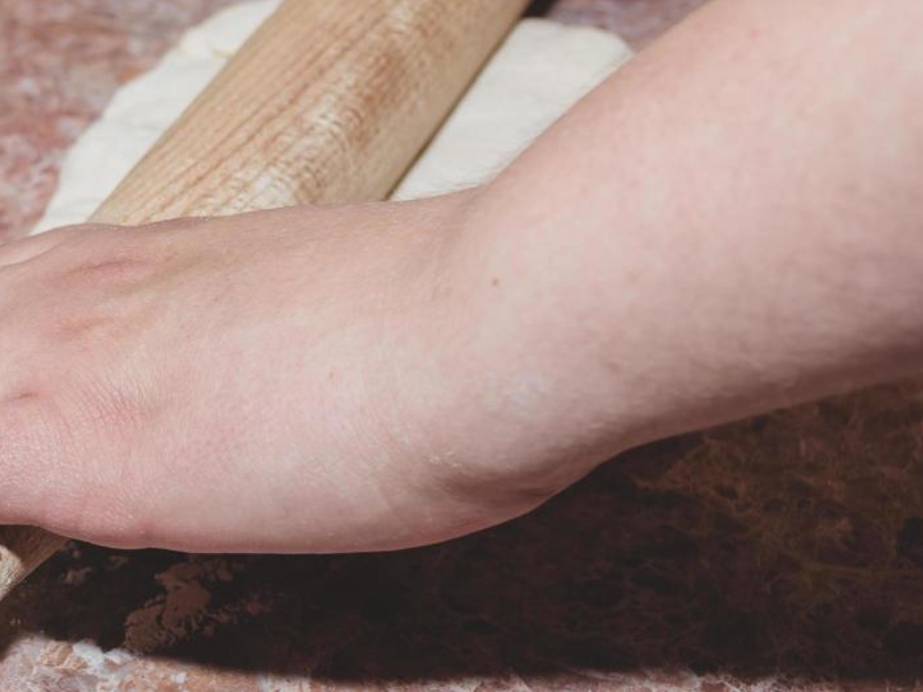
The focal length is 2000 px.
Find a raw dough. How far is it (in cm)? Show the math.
Position in the image: (436, 171)
Opposite edges: (68, 152), (623, 60)
Span in pixels = √((623 - 68)² + (152 - 60)²) = 563 px
Actual span ≈ 17.4 cm
Distance = focal length × actual span / span in pixels = 2000 × 17.4 / 563 = 61.8 cm
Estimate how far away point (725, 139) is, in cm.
36.3
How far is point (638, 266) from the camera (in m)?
0.371
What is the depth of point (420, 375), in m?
0.402
